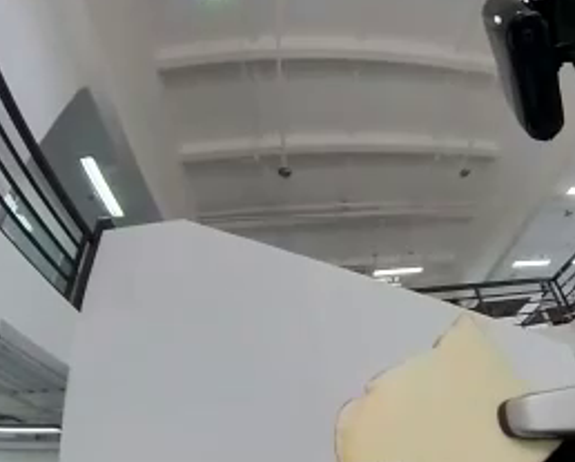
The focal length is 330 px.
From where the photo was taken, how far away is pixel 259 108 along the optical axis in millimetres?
5403

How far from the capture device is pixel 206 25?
178.48 inches

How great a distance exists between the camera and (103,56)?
11.039 ft

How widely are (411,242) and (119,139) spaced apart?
6066 millimetres

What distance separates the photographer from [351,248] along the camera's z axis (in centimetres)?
755.1

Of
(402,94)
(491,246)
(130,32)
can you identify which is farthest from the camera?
(491,246)

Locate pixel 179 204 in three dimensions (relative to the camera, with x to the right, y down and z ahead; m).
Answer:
(-1.737, -0.453, 5.595)

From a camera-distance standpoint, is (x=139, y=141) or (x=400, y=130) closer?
(x=139, y=141)

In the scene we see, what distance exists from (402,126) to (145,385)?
17.437ft

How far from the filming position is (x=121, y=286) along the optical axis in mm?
2770

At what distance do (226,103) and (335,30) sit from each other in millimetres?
1917

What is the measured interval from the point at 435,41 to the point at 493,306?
4.20 metres

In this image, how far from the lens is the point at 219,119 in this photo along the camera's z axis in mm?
5499

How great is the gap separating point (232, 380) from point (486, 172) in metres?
6.25

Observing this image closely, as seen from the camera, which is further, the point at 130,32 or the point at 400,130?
the point at 400,130

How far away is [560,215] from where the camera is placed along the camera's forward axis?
231.79 inches

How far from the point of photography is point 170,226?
3184 millimetres

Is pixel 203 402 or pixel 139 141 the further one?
pixel 139 141

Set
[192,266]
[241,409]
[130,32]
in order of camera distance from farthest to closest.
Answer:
[130,32] → [192,266] → [241,409]

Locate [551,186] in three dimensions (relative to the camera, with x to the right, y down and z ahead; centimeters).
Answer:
(476.3, -106.0, 512.7)

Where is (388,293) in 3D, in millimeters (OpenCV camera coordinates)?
(796, 484, 2554)

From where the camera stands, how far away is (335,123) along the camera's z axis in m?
5.59

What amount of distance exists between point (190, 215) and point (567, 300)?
21.725ft
